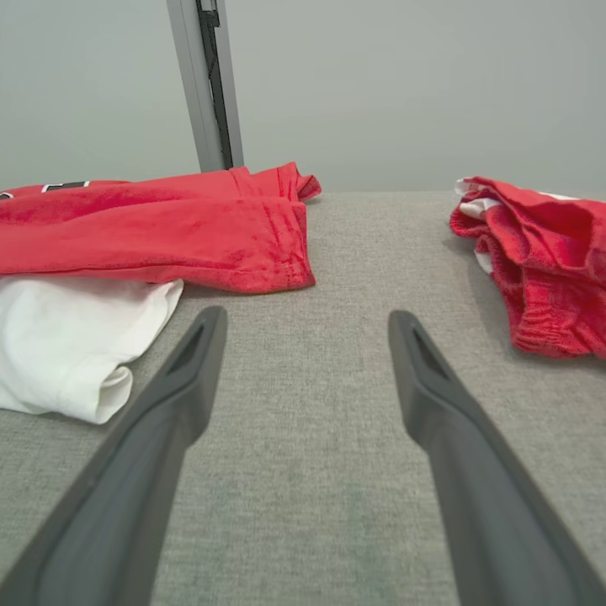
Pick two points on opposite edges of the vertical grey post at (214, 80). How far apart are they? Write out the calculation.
Physical span ~ 7.1 cm
Opposite edges: (184, 86), (232, 77)
Span in pixels = sqrt((232 - 184)**2 + (86 - 77)**2) = 49 px
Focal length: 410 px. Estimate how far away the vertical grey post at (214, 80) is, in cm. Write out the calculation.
Depth = focal length * physical span / span in pixels = 410 * 7.1 / 49 = 59.4 cm
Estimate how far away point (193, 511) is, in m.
0.144
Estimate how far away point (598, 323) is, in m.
0.178
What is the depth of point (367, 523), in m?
0.139
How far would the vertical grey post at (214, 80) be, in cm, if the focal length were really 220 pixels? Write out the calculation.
Depth = focal length * physical span / span in pixels = 220 * 7.1 / 49 = 31.9 cm
